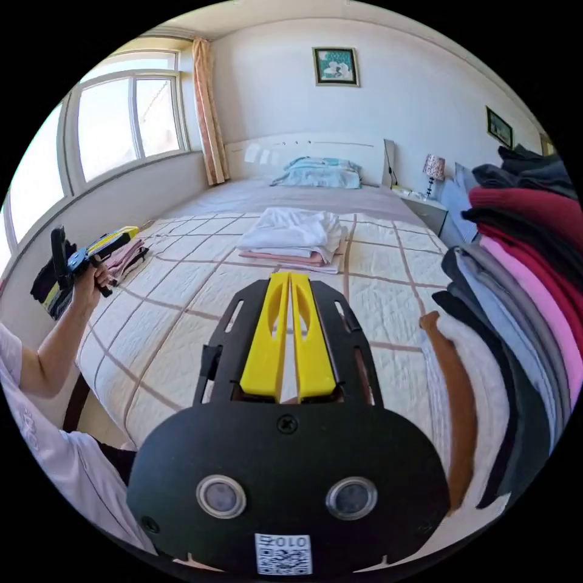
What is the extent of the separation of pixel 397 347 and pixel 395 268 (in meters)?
0.34

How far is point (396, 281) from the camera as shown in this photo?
0.52 m

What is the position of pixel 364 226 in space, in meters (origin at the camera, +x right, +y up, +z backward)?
(0.390, 0.391, -0.827)

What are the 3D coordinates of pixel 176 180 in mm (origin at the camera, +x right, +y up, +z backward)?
(-1478, 1502, -1561)

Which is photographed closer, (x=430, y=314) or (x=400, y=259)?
(x=430, y=314)

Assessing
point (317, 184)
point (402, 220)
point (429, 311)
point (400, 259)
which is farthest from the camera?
point (317, 184)

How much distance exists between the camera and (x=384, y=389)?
29.4 cm

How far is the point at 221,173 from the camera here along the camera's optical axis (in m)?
2.02

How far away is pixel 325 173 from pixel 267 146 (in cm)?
110.8

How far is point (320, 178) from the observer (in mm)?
1643

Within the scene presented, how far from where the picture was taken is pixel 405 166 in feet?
5.39

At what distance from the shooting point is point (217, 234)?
84.9 cm

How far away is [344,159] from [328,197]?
1214mm

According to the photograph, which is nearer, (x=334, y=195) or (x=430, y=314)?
(x=430, y=314)

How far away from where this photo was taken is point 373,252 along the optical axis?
64.2cm

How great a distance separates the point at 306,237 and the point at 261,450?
0.57m

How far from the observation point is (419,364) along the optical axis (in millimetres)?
322

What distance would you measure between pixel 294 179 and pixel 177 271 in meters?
1.76

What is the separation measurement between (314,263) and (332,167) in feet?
5.94

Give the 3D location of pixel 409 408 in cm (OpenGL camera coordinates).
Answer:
(24.0, -22.5, -25.6)

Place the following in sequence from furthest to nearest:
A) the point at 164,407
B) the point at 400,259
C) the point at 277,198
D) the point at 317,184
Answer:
1. the point at 317,184
2. the point at 277,198
3. the point at 400,259
4. the point at 164,407

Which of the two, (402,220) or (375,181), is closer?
(402,220)

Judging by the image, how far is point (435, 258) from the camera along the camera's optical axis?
0.60 m
